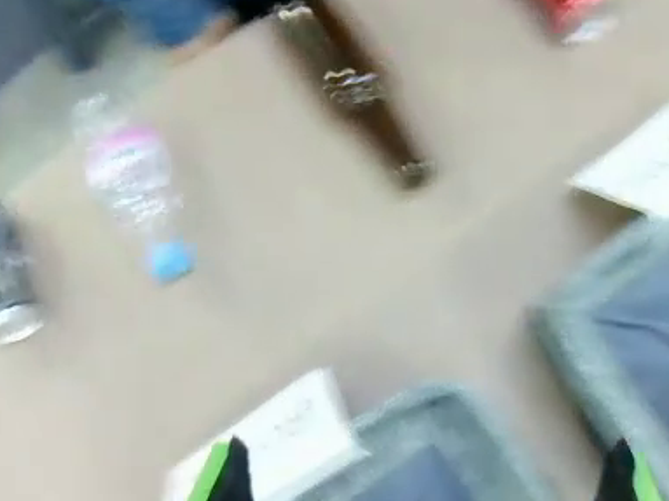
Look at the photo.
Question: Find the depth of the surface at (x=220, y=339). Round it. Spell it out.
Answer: forty-four centimetres

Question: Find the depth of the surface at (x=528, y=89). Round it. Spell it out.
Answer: forty-five centimetres

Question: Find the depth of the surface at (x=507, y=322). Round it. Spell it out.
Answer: forty-one centimetres

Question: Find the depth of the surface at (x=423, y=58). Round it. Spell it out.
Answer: forty-seven centimetres

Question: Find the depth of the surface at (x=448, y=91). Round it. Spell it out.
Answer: forty-six centimetres

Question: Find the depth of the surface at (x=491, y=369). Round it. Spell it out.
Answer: forty centimetres

